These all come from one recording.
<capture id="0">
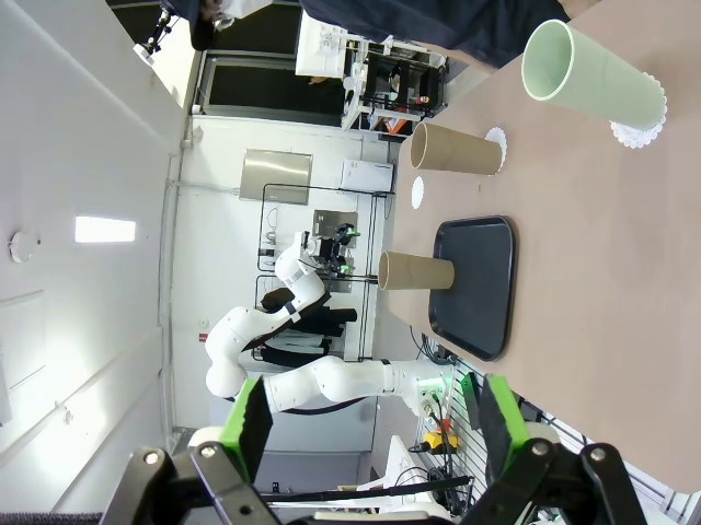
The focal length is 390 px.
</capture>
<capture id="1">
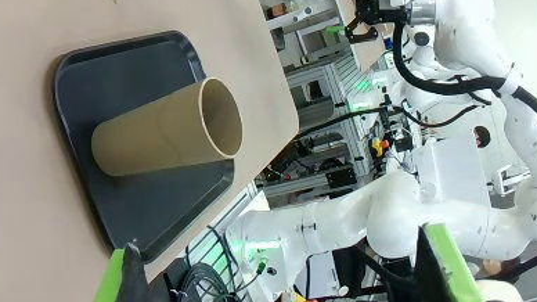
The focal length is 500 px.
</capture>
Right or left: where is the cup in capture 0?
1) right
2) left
1) right
